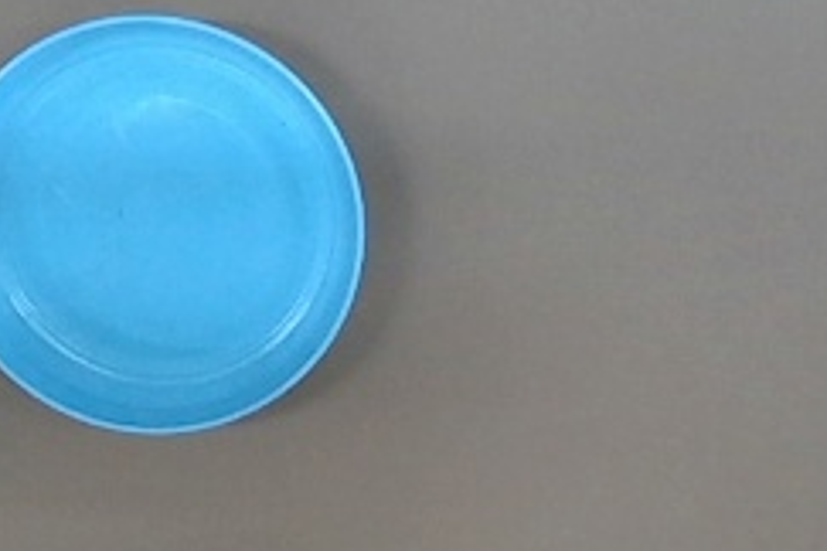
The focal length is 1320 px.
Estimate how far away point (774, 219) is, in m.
0.630
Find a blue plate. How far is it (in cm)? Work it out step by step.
Location: (144, 188)
Edges: (149, 18), (149, 433)
Apparent size = 433 - 18 = 415 px
Physical size ≈ 19.7 cm
Depth = focal length × physical size / apparent size = 1320 × 19.7 / 415 = 62.7 cm
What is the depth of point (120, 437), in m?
0.652
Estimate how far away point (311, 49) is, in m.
0.619
